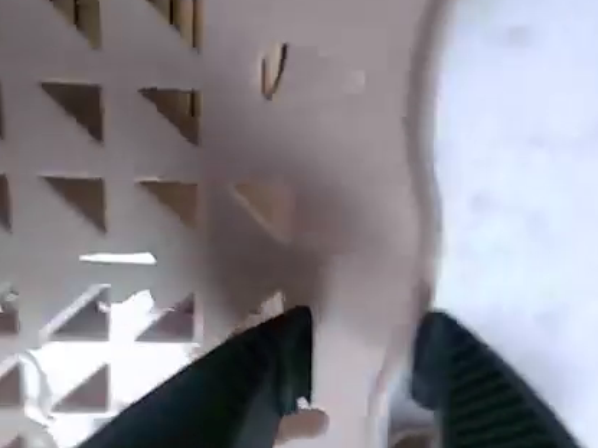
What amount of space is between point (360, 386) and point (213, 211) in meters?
0.057

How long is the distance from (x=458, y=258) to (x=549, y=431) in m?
0.096

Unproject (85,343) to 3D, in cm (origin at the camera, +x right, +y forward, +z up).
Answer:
(-4.7, 14.9, -2.7)

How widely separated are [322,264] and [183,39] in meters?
0.058

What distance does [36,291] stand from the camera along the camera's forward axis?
0.146 meters

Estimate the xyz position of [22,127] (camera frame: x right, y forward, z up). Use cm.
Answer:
(-5.7, 13.7, 2.0)

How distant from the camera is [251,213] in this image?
14.6 cm

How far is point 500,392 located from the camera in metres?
0.103

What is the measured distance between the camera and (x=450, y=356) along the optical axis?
0.376 feet

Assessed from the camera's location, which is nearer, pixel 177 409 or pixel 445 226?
pixel 177 409

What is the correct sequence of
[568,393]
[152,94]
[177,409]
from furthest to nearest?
[568,393] > [152,94] > [177,409]

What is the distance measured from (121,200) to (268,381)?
2.17 inches

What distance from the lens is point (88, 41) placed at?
0.130 metres

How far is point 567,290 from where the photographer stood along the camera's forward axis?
0.191 metres

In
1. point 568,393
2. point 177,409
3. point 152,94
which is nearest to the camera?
point 177,409

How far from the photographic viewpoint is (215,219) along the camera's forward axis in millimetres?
146

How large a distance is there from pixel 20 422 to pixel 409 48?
121mm

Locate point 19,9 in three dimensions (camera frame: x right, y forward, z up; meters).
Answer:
(-0.054, 0.128, 0.041)

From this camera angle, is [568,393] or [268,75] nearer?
[268,75]

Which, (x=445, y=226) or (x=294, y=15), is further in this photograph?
(x=445, y=226)

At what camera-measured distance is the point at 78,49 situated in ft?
0.430

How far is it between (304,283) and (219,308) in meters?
0.021

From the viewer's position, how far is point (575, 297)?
0.192 metres
